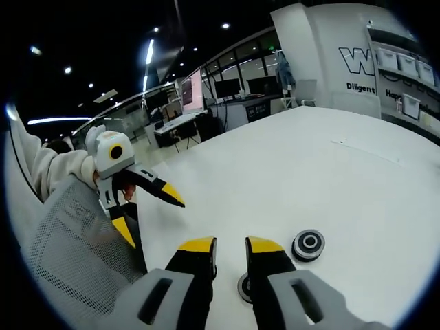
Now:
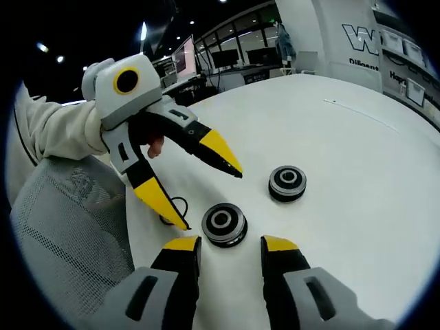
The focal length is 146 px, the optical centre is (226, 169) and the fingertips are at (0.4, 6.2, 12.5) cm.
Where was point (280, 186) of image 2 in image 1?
[302, 251]
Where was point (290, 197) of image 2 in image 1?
[310, 259]
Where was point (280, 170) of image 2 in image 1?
[302, 235]
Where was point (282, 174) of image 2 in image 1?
[305, 239]
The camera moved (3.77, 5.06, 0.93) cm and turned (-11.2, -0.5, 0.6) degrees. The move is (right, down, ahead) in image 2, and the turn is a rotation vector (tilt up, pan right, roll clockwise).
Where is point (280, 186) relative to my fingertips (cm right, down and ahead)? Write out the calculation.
Same point in image 1: (302, 251)
Lens distortion: too large to triangulate
Depth by eye ≈ 14.3 cm
Right of the camera ≈ 5.5 cm
Down from the camera ≈ 1.8 cm
Offset = (right, down, depth) - fingertips = (5.5, 1.8, 14.3) - (0.4, 6.2, 12.5) = (5.1, -4.4, 1.8) cm
Between the fingers? no
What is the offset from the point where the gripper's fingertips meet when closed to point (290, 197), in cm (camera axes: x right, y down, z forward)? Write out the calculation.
Same point in image 1: (310, 259)
Lens distortion: too large to triangulate
Depth by eye ≈ 13.7 cm
Right of the camera ≈ 6.5 cm
Down from the camera ≈ 2.9 cm
Offset = (right, down, depth) - fingertips = (6.5, 2.9, 13.7) - (0.4, 6.2, 12.5) = (6.1, -3.3, 1.2) cm
Between the fingers? no
